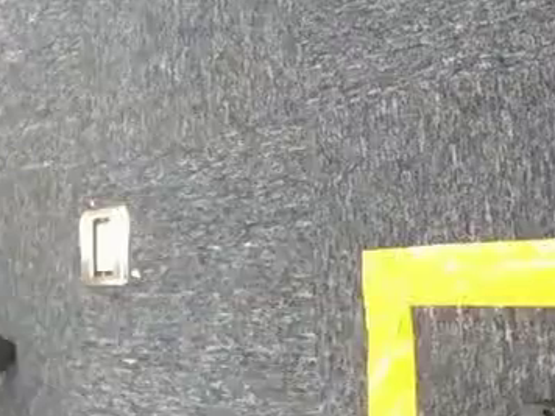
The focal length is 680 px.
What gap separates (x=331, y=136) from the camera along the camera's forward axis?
2.381 feet

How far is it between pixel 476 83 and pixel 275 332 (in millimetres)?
360

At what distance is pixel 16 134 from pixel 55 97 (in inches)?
5.24

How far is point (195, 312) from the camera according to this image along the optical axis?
34.47 inches

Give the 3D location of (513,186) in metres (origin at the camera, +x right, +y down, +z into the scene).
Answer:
(0.210, -0.019, 0.584)

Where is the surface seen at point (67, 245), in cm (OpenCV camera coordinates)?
(-31.8, 5.5, 108.0)

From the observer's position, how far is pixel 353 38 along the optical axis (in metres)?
0.706

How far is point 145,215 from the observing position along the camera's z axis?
0.949 meters

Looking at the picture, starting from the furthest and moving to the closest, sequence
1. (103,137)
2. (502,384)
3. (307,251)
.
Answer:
1. (103,137)
2. (307,251)
3. (502,384)

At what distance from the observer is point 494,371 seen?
1.955 feet

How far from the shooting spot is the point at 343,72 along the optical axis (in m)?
0.714

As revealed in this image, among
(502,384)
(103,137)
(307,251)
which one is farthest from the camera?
(103,137)

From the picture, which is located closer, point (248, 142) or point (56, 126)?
point (248, 142)

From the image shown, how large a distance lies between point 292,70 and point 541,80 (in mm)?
295

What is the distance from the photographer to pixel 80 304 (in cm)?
105.3

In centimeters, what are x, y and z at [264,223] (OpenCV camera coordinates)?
(-1.3, 1.7, 79.4)

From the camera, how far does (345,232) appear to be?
0.712 meters

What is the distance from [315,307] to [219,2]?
0.401 m

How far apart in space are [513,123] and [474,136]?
0.129 feet

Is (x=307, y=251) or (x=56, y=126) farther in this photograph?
(x=56, y=126)

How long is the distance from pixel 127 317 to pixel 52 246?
0.217 meters

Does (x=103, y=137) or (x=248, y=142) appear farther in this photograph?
(x=103, y=137)

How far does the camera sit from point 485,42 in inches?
23.69
